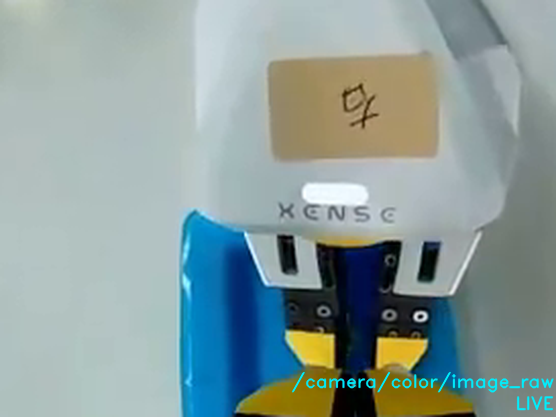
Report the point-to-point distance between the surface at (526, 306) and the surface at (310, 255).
0.146 metres
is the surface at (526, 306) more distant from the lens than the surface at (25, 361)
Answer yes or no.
no
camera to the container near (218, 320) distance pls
0.224 metres
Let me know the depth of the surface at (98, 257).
0.267 metres
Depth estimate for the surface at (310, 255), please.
0.154 metres
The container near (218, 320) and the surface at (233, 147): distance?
0.173 metres
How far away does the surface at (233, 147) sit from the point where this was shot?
0.067 metres
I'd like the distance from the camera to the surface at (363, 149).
0.061 metres
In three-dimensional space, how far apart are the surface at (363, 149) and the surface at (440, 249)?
0.095 metres
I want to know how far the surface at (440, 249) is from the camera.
0.142 metres
